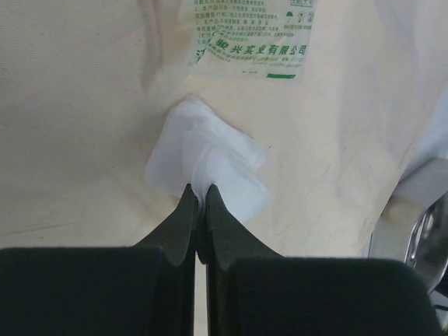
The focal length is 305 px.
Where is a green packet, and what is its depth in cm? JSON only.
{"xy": [250, 17], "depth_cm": 12.6}
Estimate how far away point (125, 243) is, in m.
0.17
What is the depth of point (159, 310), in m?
0.04
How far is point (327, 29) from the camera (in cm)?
20.1
